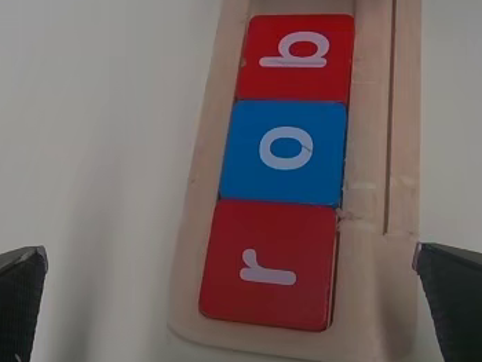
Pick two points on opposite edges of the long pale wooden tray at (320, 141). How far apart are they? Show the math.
Actual span ≈ 5.8 cm
Opposite edges: (197, 137), (417, 145)
Span in the image = √((417 − 197)² + (145 − 137)²) = 220 px
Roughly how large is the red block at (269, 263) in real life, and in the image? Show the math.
Actual span ≈ 2.8 cm
Opposite edges: (206, 258), (334, 270)
Span in the image = √((334 − 206)² + (270 − 258)²) = 129 px
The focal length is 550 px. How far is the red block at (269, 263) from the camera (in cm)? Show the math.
Depth = focal length × actual span / span in the image = 550 × 2.8 / 129 = 11.9 cm
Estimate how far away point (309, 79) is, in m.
0.14
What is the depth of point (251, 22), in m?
0.15
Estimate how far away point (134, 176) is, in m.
0.16
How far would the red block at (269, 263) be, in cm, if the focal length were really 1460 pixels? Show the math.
Depth = focal length × actual span / span in the image = 1460 × 2.8 / 129 = 31.7 cm
